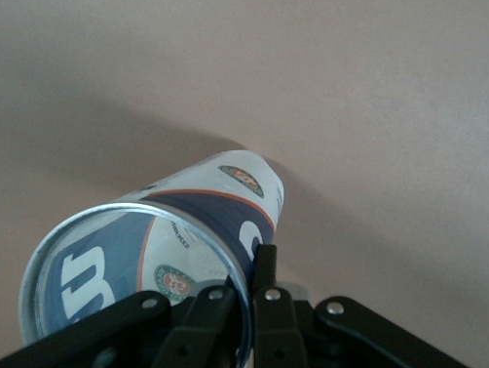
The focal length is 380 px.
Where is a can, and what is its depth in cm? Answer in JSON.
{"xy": [85, 259], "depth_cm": 16.3}
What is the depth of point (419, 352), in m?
0.094
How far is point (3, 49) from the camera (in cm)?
31.5
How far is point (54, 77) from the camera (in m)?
0.320
